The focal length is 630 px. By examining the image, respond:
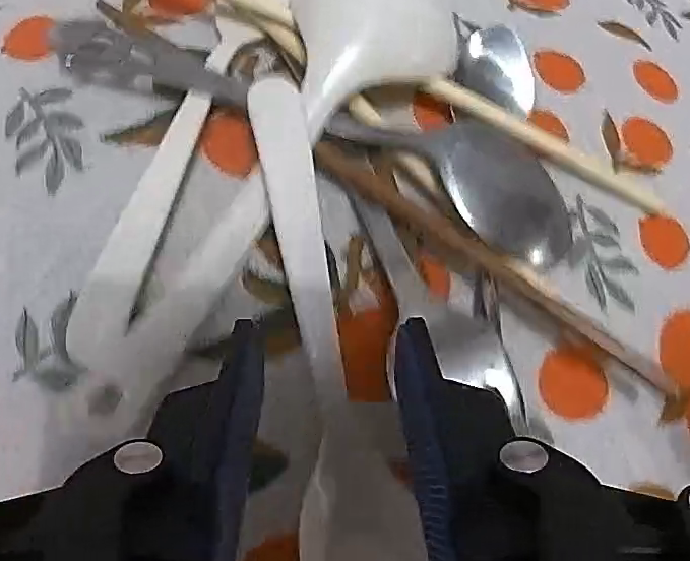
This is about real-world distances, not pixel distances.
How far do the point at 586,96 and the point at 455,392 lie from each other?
0.487 ft

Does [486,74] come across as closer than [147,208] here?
No

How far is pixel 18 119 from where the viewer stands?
160 mm

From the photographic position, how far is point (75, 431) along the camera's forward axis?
0.132 meters

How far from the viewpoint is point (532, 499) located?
0.245 ft

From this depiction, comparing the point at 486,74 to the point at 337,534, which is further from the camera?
the point at 486,74

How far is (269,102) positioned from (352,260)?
4.6 centimetres

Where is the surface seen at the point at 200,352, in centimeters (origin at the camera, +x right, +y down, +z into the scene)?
(-3.4, 1.7, 14.5)

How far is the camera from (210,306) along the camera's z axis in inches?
5.90

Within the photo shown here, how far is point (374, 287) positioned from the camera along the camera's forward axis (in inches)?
6.27

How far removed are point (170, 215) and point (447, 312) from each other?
75 millimetres

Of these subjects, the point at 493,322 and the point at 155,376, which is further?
the point at 493,322

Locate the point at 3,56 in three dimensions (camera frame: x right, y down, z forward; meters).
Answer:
(-0.109, -0.068, 0.168)

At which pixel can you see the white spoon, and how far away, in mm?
(321, 305), 147 mm

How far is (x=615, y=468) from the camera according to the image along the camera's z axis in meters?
0.149

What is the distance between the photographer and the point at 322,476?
0.439ft

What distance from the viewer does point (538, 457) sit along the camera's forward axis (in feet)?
0.263

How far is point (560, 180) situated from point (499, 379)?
0.073 meters
